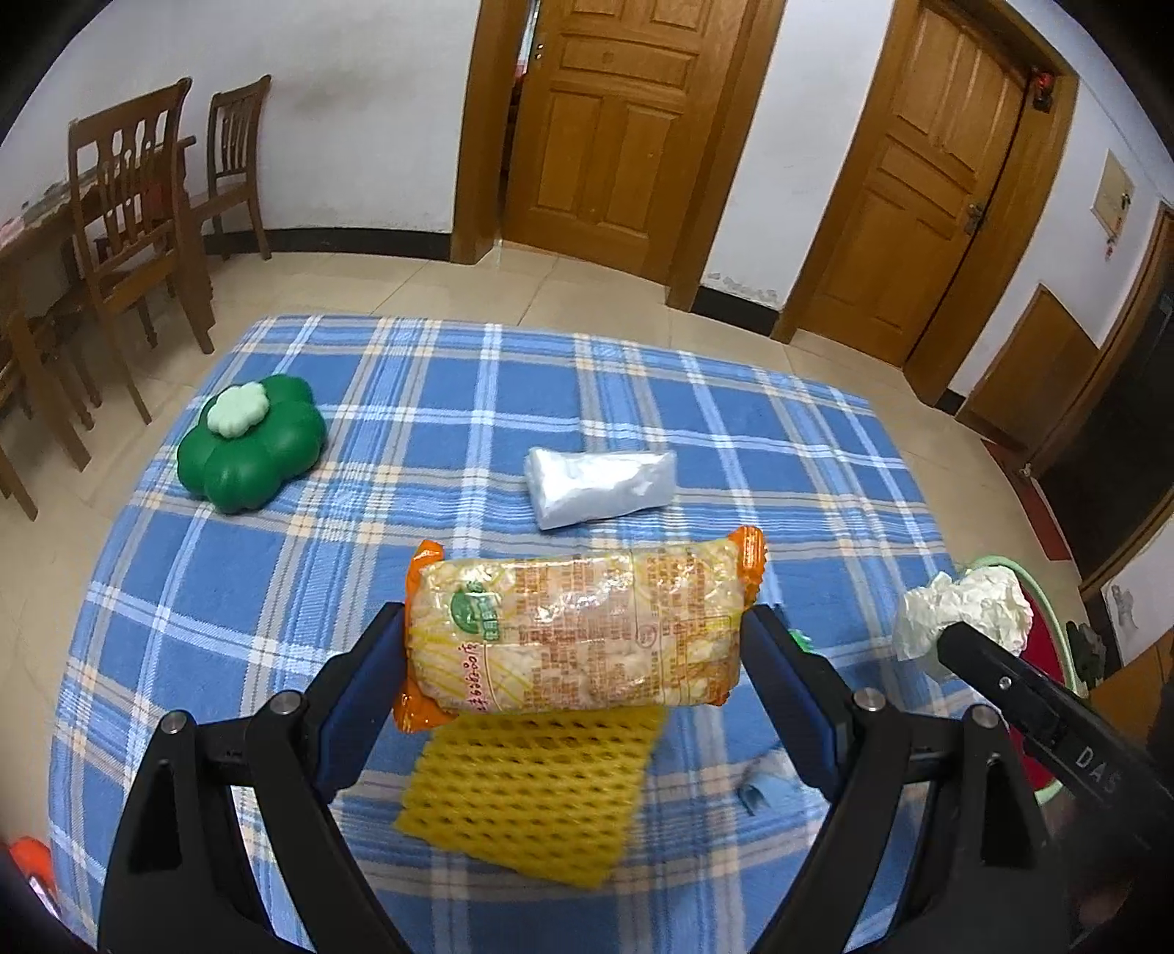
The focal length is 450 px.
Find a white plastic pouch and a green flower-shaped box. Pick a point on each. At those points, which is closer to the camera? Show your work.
White plastic pouch: pixel (598, 484), depth ≈ 21.1 cm
Green flower-shaped box: pixel (249, 440), depth ≈ 18.6 cm
Comparison: 18.6 < 21.1
Closer: green flower-shaped box
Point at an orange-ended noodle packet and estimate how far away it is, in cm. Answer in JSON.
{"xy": [580, 631], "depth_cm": 10.5}
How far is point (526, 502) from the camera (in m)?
0.227
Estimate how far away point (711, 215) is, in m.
1.352
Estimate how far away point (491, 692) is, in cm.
10.3
